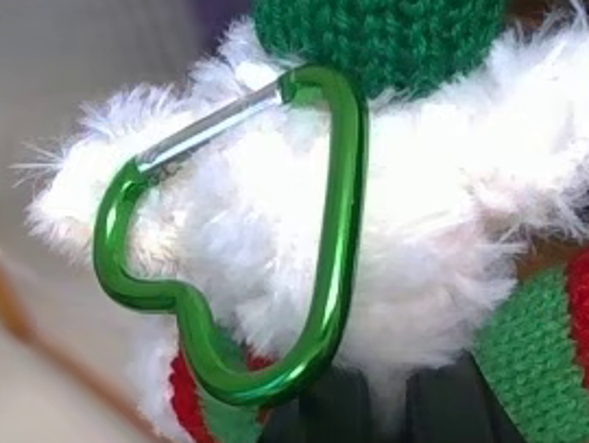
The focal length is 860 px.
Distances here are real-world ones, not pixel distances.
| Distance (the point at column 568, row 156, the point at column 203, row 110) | 4.4cm |
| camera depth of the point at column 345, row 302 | 8.7cm |
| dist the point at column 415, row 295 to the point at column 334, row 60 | 2.8cm |
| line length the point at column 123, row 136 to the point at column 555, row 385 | 6.3cm |
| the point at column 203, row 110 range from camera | 10.7cm |
